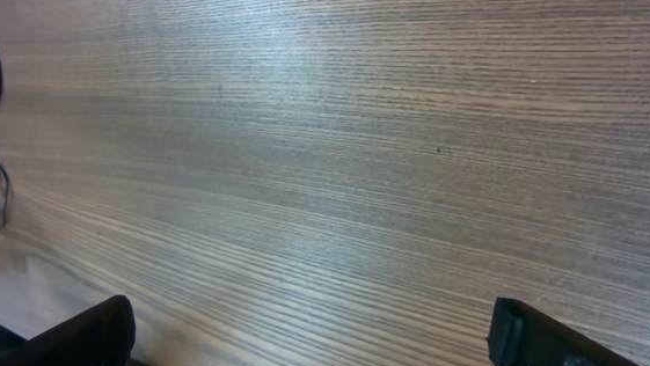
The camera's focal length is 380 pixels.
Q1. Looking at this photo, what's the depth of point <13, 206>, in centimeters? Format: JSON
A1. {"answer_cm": 50.2}

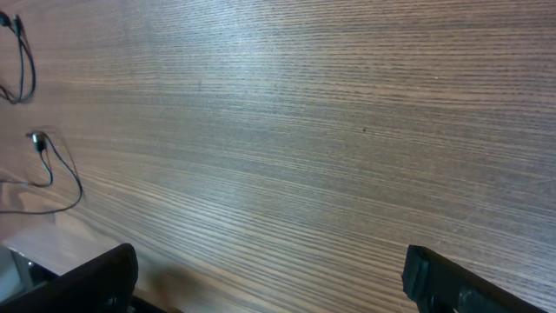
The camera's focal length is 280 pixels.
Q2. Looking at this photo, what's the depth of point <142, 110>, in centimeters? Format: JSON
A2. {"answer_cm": 34.2}

